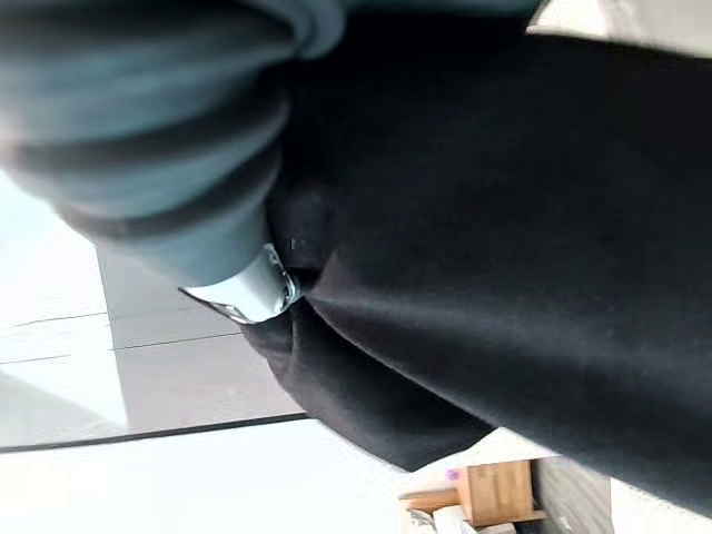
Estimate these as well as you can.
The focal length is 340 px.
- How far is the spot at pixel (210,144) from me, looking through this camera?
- 7.5 cm.
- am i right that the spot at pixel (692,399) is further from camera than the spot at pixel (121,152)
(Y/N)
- Y.
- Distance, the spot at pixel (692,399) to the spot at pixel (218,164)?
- 16.3 cm.
